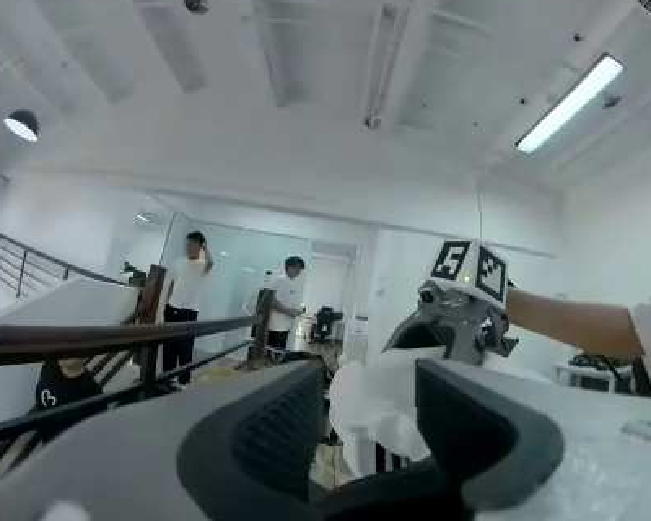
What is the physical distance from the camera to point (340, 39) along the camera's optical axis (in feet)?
6.095

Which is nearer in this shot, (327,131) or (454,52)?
(454,52)

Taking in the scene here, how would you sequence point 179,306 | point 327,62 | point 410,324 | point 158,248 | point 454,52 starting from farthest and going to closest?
point 158,248 → point 179,306 → point 327,62 → point 454,52 → point 410,324

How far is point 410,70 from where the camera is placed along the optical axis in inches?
71.06

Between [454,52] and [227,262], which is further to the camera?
[227,262]

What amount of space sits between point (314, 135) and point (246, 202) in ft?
3.730

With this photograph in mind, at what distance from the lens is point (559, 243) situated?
2.384 meters

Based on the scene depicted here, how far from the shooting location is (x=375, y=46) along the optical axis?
1.653 metres

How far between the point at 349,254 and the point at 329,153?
95.26 inches

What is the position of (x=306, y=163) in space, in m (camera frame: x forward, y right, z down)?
(2.729, -0.238, -1.114)

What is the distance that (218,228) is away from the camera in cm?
465.7

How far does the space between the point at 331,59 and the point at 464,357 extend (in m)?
2.917

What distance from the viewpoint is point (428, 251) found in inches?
99.39

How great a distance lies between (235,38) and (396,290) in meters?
3.251

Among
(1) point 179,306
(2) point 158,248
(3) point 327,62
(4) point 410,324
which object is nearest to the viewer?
(4) point 410,324

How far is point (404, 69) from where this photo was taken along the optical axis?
1803 mm

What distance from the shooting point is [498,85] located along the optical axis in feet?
5.507

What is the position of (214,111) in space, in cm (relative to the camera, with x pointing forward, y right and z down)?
(293.5, -158.1, -196.7)

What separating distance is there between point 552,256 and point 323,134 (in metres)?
3.381

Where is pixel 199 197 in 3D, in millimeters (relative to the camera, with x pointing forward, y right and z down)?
(2839, -1544, -729)

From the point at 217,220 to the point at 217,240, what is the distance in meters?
0.369

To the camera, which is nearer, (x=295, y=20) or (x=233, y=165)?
(x=295, y=20)

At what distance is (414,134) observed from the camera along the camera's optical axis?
8.837 feet
